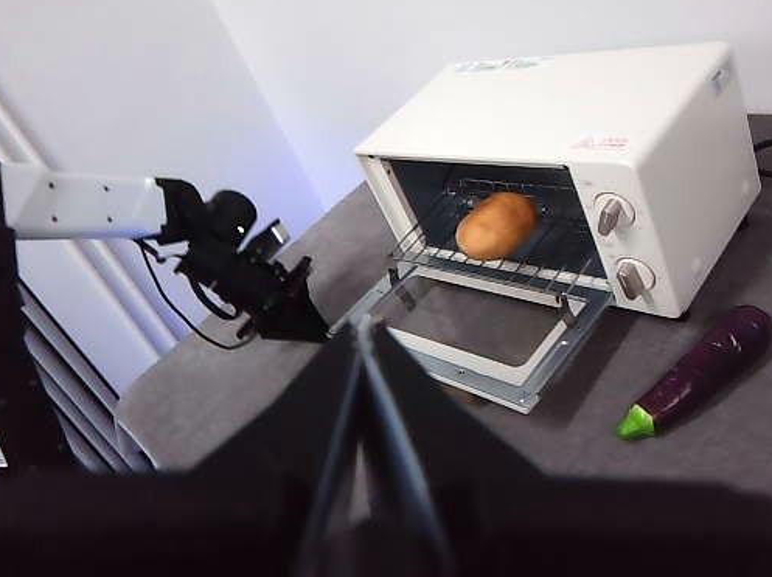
please estimate depth for the orange-brown potato
Give it in cm. Leave out the unit.
71.1
Does the orange-brown potato stretch wider than 2.6 cm? Reply YES or NO.
YES
How far does the orange-brown potato extend at its longest? Give it in cm. Leave out the unit.
8.5
